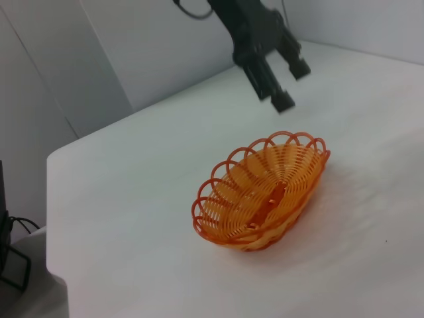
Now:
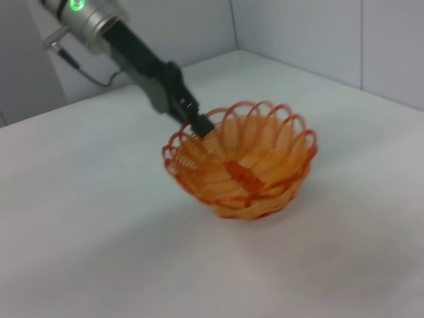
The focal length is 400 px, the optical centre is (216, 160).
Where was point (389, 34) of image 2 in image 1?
out of view
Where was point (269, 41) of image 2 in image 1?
[325, 27]
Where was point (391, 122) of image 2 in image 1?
out of view
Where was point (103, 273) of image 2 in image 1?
[187, 268]
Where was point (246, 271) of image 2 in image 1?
[328, 260]
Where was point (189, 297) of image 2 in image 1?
[274, 287]
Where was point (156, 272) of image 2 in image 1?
[237, 265]
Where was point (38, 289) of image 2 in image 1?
[130, 285]
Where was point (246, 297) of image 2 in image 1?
[331, 285]
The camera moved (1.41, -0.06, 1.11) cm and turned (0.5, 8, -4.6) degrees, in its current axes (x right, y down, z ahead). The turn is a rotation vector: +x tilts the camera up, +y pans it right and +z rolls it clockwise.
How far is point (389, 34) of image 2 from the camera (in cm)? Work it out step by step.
In image 1: out of view, so can't triangulate
Estimated depth ≈ 52.9 cm
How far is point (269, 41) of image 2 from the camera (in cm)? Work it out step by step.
In image 1: (325, 27)
Lens distortion: small
With the camera's turn undone = (325, 27) rotated by (-0.5, -8, 4.6) degrees = (276, 41)
Parallax in x = 276 - 269 = 7 px, too small to triangulate
Estimated depth ≈ 79.5 cm
